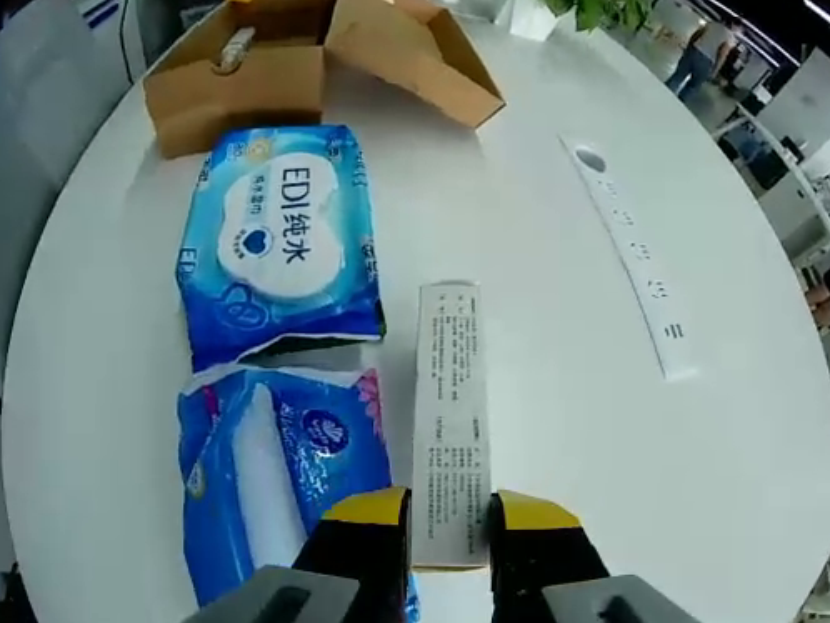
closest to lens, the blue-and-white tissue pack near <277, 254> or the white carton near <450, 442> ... The white carton.
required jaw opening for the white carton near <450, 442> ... 25 mm.
